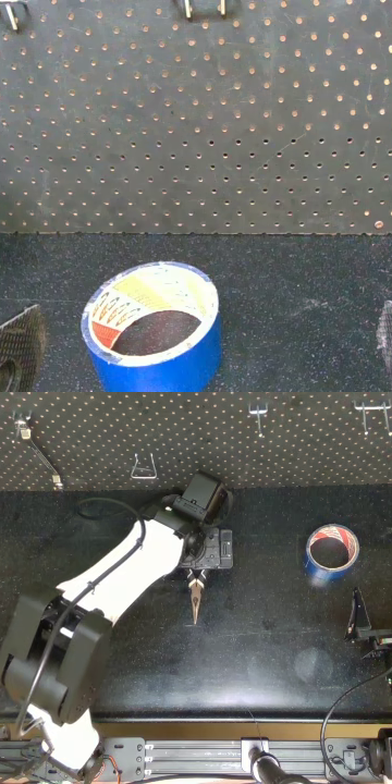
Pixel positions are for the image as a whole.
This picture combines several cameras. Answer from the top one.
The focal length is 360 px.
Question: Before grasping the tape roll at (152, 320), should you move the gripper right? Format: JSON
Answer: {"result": false}

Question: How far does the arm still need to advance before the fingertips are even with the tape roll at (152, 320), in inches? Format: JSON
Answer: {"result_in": 5.4}

